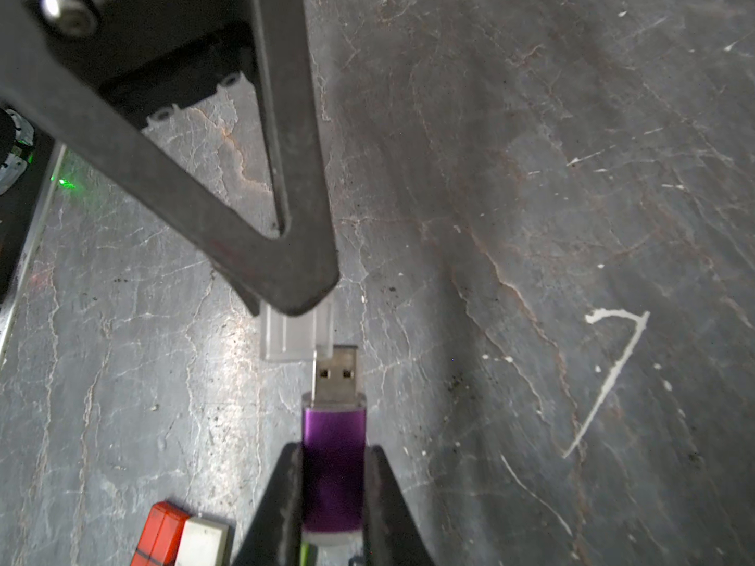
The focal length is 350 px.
* **the purple usb drive at 335,402 width (real):** 1.6cm
* **viewer distance to the purple usb drive at 335,402:** 9.2cm
